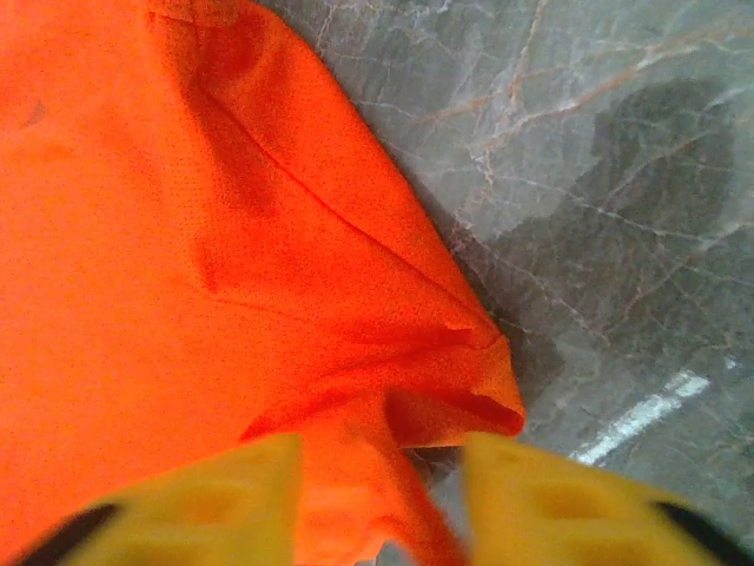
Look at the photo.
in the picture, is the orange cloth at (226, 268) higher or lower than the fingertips higher
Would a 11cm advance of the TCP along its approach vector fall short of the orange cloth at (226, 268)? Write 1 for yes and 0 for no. 0
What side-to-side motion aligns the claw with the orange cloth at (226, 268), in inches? left: 1.8in
